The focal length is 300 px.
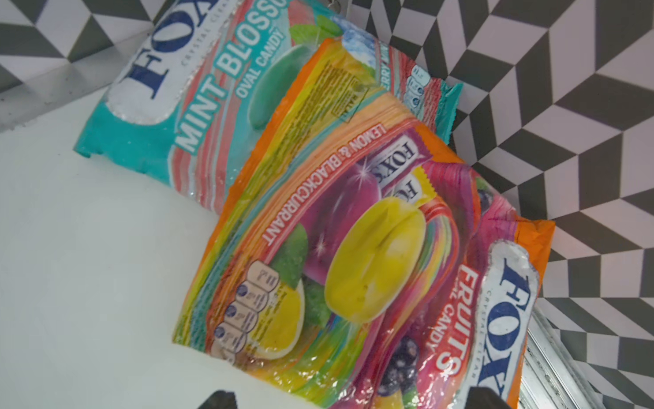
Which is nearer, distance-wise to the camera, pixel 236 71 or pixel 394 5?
pixel 236 71

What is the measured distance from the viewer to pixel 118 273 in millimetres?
144

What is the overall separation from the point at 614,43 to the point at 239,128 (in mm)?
164

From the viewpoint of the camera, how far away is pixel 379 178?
13.9cm

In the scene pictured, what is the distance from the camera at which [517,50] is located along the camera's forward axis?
0.534ft

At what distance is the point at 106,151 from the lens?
149mm

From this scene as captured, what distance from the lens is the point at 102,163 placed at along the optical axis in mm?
162

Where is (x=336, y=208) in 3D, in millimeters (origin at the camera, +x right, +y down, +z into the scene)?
(5, 2, 134)

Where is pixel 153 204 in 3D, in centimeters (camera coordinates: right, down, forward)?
(-9.2, 0.1, 15.6)

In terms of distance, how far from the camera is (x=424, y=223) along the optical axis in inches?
5.34

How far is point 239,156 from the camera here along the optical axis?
144mm

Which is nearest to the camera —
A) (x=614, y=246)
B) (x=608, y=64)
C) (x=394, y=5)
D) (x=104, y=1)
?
(x=608, y=64)

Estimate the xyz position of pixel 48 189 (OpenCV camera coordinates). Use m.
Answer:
(-0.143, -0.007, 0.152)

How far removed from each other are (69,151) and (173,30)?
0.08m

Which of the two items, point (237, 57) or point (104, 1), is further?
point (104, 1)

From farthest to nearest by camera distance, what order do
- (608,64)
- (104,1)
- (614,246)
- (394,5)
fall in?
1. (394,5)
2. (104,1)
3. (614,246)
4. (608,64)

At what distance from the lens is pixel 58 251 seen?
0.14 meters

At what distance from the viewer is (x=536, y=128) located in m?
0.17

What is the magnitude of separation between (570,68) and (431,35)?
0.291 feet

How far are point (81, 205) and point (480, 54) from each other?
0.23 m

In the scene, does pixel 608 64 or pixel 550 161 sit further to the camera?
pixel 550 161

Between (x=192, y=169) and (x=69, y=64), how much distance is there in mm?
125

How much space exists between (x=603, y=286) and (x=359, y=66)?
191 mm
